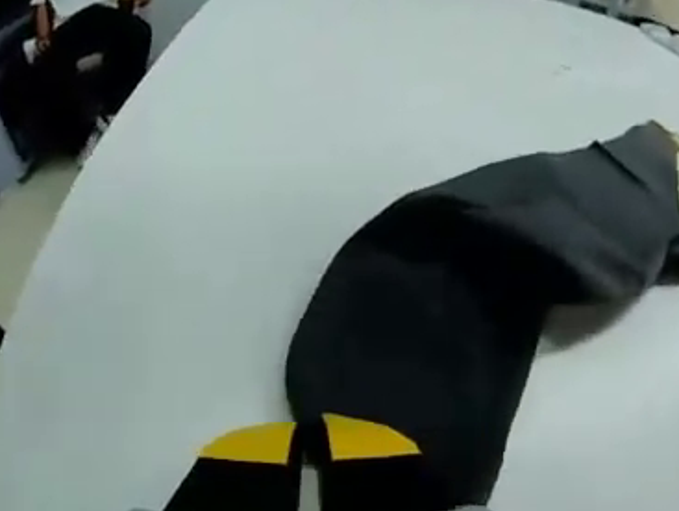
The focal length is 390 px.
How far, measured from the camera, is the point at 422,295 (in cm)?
16.0

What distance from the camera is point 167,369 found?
0.480 ft

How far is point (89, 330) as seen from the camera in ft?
0.509

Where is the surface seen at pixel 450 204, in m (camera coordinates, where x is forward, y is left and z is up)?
(0.175, -0.051, 0.023)

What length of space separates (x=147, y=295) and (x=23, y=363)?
76 millimetres

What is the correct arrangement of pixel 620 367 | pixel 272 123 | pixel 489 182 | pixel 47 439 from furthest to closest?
pixel 272 123 > pixel 489 182 > pixel 620 367 > pixel 47 439

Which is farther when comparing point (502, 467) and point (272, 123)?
point (272, 123)

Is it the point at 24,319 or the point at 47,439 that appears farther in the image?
the point at 24,319

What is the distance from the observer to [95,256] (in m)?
0.185

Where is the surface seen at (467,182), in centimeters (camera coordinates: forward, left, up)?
(20.5, -7.0, 3.9)

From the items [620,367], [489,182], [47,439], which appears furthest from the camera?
[489,182]

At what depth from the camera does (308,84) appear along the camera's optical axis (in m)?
0.315

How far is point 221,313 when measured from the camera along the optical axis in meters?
0.165

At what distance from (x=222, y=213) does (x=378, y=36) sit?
33.5cm

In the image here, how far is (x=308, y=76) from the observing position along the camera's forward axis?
32.7cm

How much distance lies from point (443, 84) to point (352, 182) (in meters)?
0.172

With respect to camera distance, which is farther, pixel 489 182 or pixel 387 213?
pixel 489 182

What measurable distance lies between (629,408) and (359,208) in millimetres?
173

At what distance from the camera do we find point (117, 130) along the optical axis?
275 millimetres

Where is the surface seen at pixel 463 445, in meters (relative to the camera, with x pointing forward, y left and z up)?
(0.120, -0.044, -0.065)

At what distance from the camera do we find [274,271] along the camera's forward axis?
0.182 metres

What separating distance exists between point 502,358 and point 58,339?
7.80 inches

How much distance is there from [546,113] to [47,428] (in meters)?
0.408
